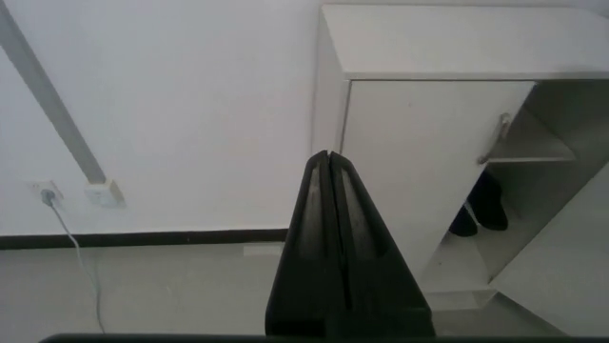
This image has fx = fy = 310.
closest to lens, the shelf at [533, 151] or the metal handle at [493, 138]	metal handle
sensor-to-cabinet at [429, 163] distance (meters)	0.44
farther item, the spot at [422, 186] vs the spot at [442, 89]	spot at [422, 186]
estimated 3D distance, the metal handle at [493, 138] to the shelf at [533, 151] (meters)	0.20
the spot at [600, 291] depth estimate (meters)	0.57
